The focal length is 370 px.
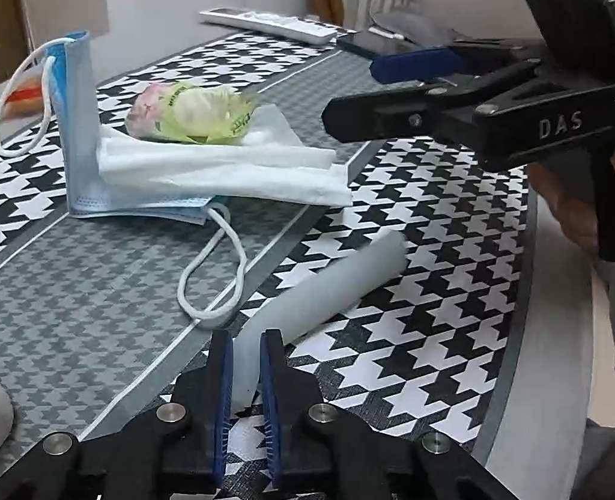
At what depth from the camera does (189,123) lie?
188 mm

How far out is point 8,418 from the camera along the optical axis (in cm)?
9.2

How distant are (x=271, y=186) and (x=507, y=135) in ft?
0.348

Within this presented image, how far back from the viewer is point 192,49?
0.350 metres

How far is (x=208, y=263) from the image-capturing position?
0.166 meters

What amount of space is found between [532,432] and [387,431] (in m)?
0.074

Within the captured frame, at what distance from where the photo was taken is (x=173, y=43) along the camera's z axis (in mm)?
361

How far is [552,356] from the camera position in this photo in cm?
15.7

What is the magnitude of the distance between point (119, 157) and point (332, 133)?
0.095 meters

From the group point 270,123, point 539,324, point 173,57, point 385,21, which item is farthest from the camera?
point 385,21

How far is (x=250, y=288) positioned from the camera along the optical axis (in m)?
0.160

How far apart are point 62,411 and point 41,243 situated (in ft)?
0.312

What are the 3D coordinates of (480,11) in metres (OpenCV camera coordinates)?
(1.073, -1.350, 1.656)

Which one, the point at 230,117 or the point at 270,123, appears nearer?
the point at 230,117

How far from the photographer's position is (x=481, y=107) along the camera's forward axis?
0.302 ft

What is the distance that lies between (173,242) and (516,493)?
19.7 centimetres

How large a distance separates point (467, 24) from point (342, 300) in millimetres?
2300

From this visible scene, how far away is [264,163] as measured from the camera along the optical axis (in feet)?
0.580

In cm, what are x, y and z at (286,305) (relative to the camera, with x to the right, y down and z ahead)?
(-0.8, 2.2, 14.6)

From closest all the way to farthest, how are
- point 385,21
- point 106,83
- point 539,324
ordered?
point 539,324 → point 106,83 → point 385,21

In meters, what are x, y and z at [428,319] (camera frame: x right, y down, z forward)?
(0.056, 0.031, 0.163)

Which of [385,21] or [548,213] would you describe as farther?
[385,21]
